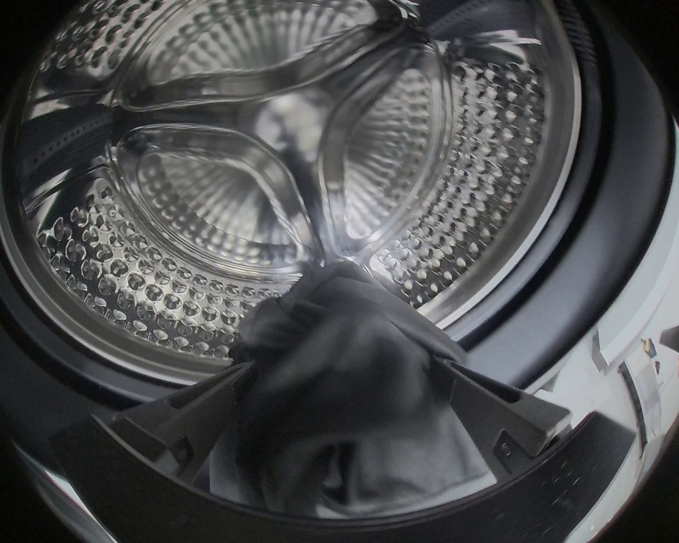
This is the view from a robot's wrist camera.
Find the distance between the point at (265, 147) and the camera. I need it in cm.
19.4 cm.
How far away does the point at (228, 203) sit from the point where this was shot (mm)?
241 mm.
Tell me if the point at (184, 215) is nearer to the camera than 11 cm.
No.
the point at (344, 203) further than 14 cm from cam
Yes.
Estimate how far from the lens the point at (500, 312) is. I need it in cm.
10.3 cm.
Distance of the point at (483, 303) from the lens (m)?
0.115 m.
